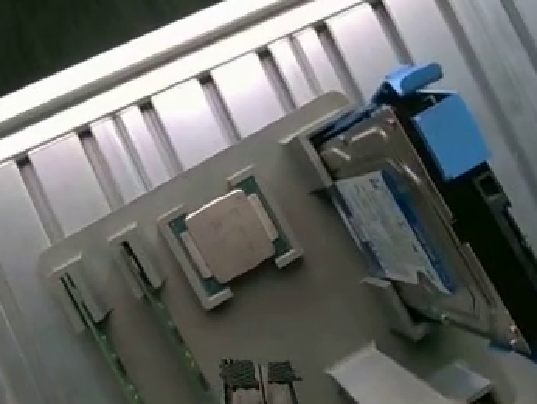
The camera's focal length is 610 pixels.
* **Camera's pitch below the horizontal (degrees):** 83 deg
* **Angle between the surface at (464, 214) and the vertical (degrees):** 89 deg
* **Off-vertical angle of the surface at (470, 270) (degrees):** 7 deg
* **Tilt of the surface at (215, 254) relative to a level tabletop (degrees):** 3 deg
